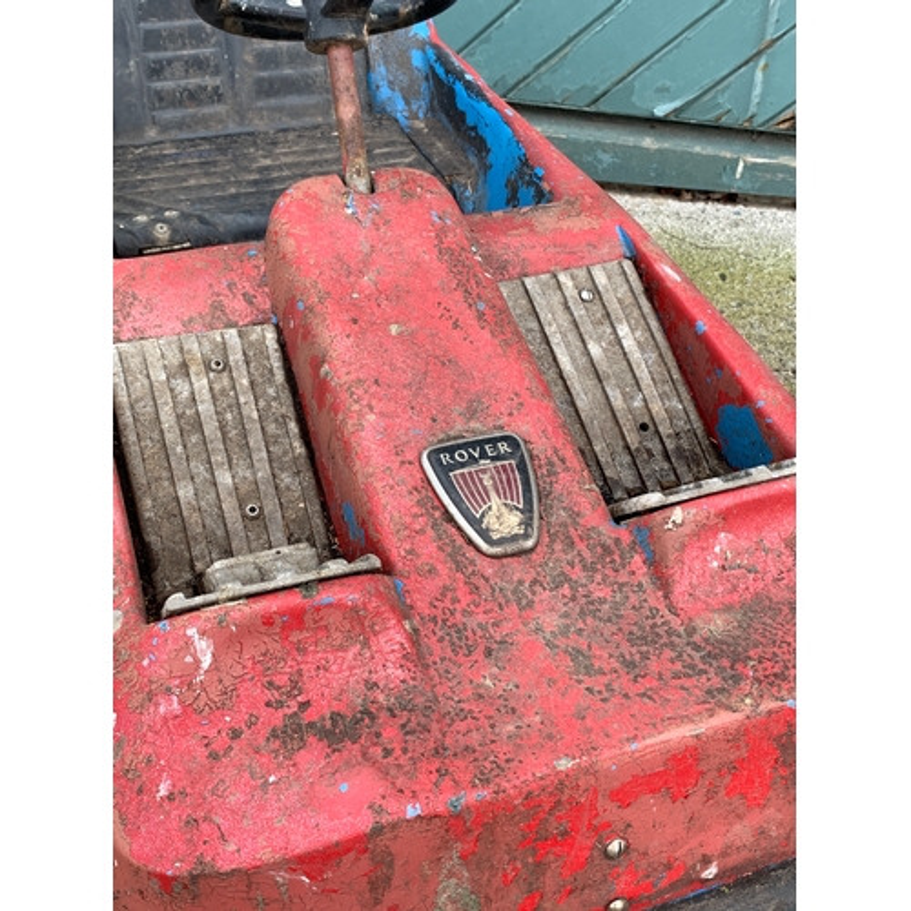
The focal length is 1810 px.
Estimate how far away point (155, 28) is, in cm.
203.9
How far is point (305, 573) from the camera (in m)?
1.335
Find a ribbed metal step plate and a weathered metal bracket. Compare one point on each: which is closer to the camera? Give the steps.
Ribbed metal step plate: pixel (212, 452), depth ≈ 151.2 cm
Weathered metal bracket: pixel (270, 585), depth ≈ 130.6 cm
Comparison: 130.6 < 151.2
Answer: weathered metal bracket
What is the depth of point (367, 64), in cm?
209.7
